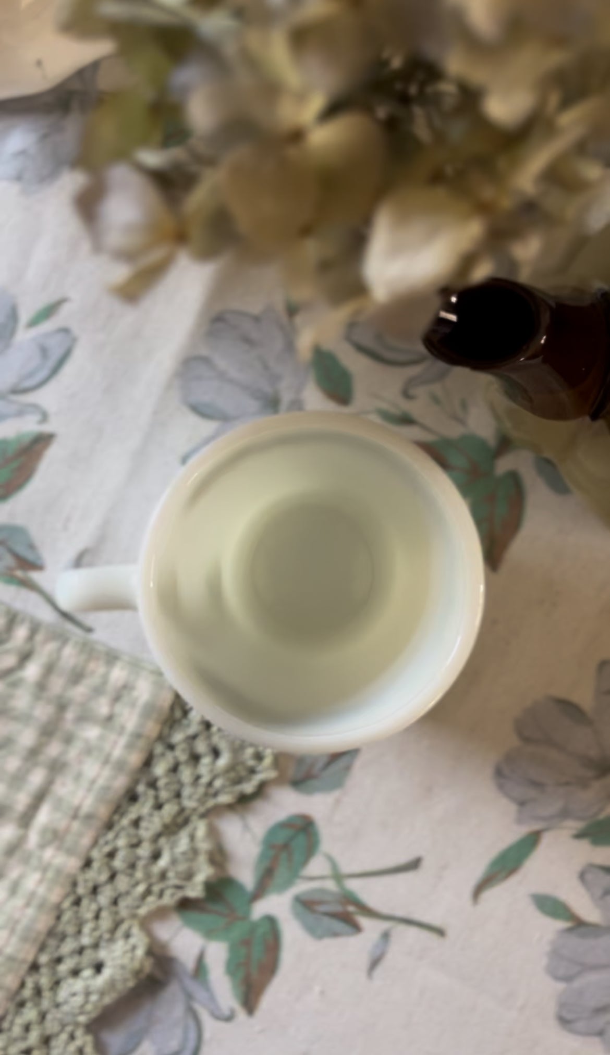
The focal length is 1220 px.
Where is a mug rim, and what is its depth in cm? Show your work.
Pixel: (453, 518)
Opposite edges: (288, 749), (349, 417)
Size in pixels = sqrt((349 - 288)^2 + (749 - 417)^2) = 338 px
Physical size ≈ 8.8 cm
Depth = focal length * physical size / size in pixels = 1220 * 8.8 / 338 = 31.8 cm
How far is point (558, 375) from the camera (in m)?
0.283
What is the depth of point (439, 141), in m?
0.199
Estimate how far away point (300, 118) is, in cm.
19.2
